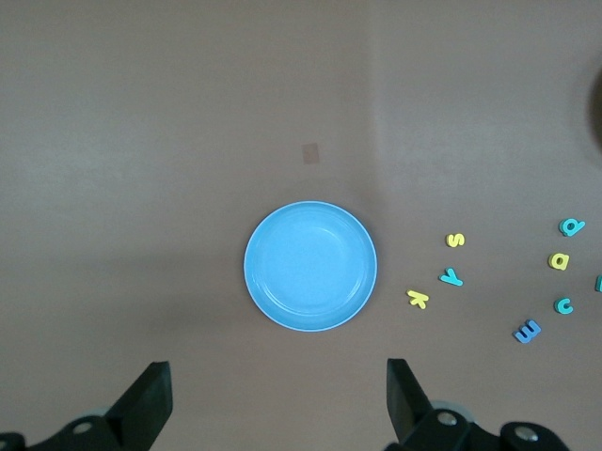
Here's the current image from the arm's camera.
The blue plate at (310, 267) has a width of 19.7 cm.
